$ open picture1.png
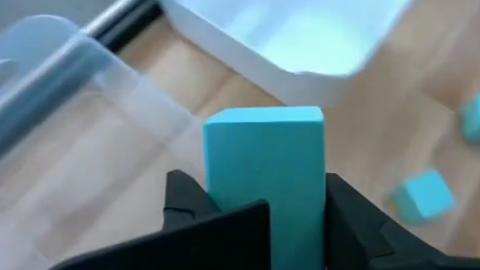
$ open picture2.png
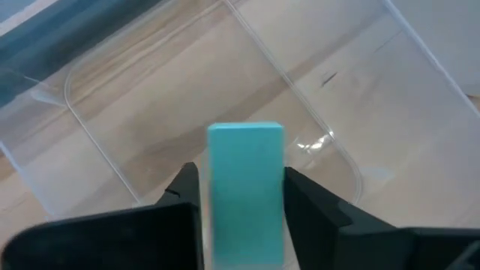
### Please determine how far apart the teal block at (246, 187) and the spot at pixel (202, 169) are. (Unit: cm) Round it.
6

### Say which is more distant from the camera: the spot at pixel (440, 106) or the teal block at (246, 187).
spot at pixel (440, 106)

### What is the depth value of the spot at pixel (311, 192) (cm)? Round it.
8

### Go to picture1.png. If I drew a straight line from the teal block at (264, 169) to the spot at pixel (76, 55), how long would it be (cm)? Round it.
26

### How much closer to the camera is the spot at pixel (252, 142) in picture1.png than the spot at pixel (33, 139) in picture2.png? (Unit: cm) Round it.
5

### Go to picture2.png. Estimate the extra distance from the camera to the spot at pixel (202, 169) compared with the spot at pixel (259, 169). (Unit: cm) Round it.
5

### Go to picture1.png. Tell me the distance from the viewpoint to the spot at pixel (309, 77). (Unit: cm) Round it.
24

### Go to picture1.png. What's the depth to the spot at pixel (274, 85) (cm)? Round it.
29

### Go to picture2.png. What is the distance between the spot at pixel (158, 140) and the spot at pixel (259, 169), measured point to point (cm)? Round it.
8

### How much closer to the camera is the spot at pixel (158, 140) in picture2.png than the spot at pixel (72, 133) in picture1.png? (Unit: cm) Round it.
15

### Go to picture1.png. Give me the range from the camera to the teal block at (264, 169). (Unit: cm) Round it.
9

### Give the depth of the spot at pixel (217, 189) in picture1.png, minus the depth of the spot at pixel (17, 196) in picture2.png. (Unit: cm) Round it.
-5

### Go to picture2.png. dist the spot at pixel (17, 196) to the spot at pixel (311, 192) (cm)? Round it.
17

